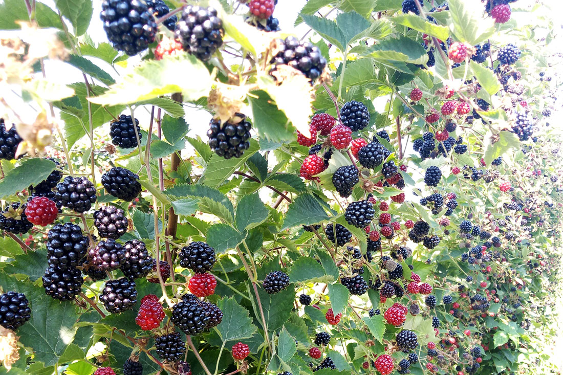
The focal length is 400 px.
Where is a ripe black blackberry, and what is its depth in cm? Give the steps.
Location: (300, 57)
Edge pixels: (277, 46), (324, 68)
Span in pixels = √((324 − 277)² + (68 − 46)²) = 52 px
Physical span ≈ 2.4 cm
Distance from the camera = focal length × physical span ÷ span in pixels = 400 × 2.4 ÷ 52 = 18.5 cm
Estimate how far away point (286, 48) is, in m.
0.186
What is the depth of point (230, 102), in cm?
17.6
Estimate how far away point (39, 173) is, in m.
0.255
